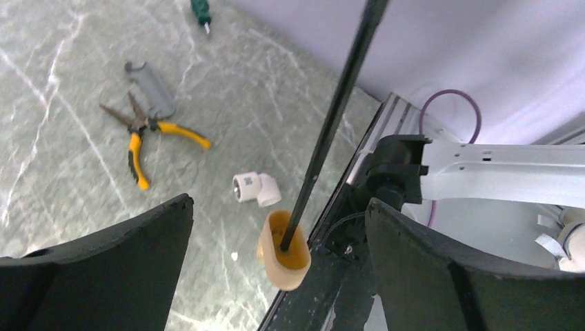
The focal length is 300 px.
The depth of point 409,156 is 0.369 meters.
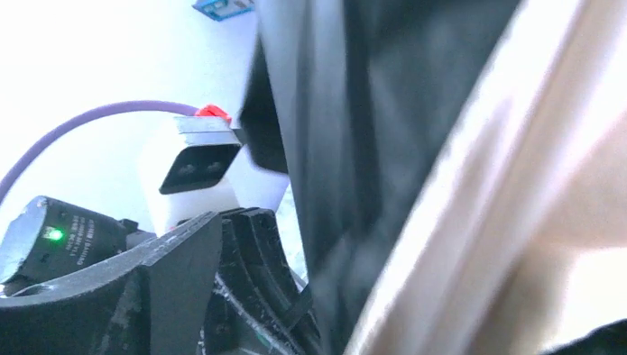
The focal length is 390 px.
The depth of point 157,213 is 0.221 meters.
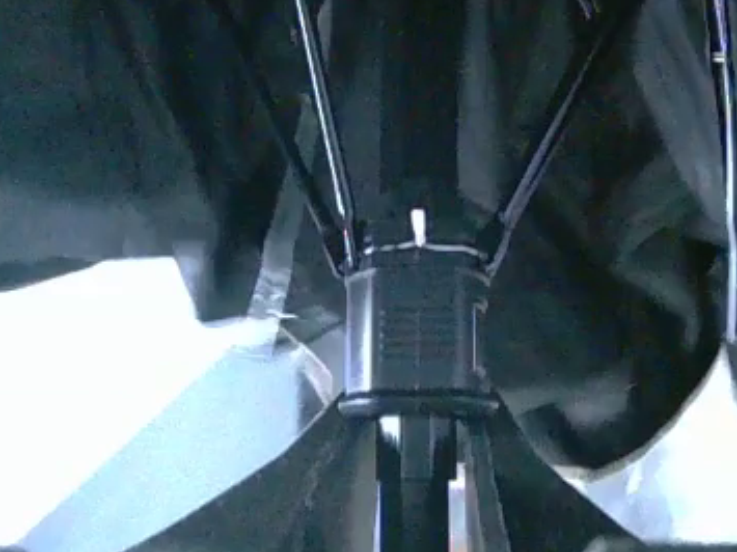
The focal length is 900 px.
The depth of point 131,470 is 0.743 meters.
